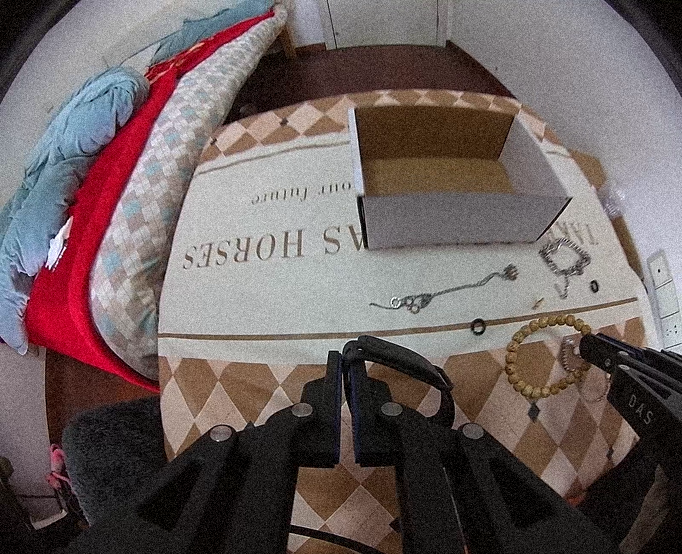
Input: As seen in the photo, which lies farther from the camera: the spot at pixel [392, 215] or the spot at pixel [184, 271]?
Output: spot at pixel [184, 271]
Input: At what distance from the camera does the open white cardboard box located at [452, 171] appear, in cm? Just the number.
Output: 24.5
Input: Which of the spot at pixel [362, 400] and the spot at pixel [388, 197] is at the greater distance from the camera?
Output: spot at pixel [388, 197]
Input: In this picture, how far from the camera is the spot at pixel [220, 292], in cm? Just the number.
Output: 23.1
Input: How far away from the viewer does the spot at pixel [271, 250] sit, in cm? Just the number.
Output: 24.0
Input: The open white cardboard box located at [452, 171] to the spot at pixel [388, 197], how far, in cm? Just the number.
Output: 13.8
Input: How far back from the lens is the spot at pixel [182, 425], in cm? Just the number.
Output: 19.0
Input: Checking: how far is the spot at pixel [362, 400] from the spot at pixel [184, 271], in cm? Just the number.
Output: 25.1
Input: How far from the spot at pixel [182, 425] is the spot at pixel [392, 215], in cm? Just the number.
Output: 26.3
